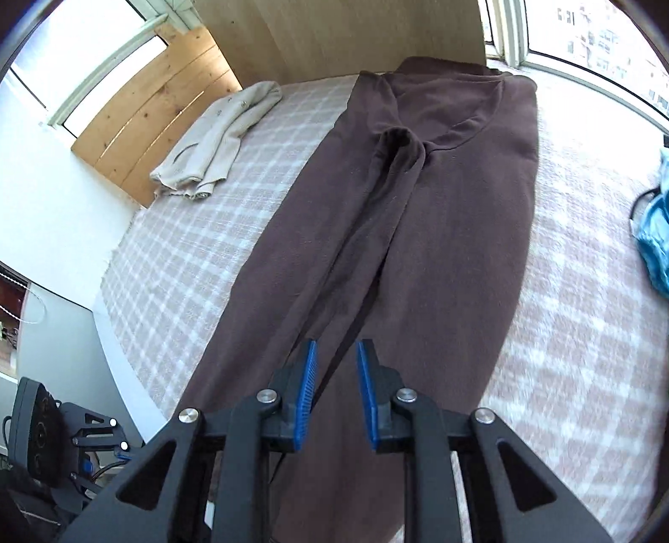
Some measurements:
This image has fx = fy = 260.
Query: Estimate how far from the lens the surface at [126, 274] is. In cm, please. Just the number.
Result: 37
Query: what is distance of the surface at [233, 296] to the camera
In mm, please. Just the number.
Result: 217
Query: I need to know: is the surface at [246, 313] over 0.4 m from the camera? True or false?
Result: False
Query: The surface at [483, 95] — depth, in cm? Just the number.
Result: 22
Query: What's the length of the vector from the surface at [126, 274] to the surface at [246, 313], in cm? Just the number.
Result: 36
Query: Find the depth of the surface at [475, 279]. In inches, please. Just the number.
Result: 6
